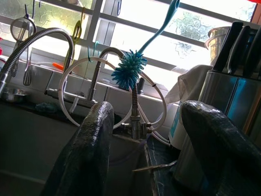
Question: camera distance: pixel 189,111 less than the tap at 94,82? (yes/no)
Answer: yes

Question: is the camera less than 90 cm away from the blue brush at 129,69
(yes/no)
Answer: yes

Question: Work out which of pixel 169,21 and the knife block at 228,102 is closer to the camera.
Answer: knife block at 228,102

